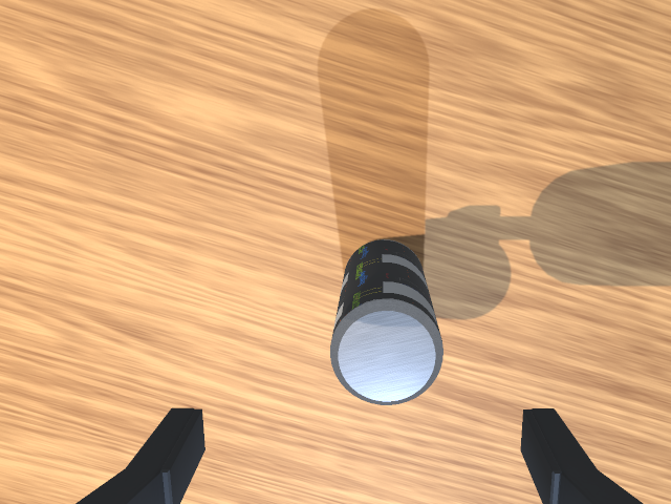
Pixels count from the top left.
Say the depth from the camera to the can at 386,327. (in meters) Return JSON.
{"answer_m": 0.280}
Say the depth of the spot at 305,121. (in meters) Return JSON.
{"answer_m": 0.393}
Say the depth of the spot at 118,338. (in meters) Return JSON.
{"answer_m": 0.437}
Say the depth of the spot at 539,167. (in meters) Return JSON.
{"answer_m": 0.390}
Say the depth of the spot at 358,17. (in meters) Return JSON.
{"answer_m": 0.376}
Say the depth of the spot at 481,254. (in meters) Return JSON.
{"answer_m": 0.406}
